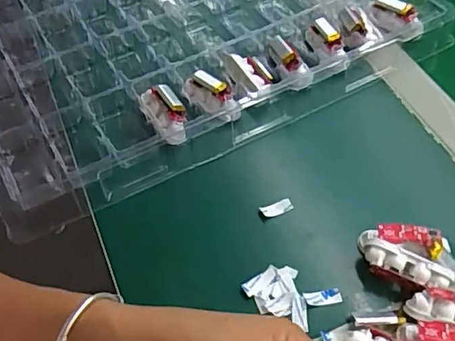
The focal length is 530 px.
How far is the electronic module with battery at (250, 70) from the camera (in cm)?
50.0
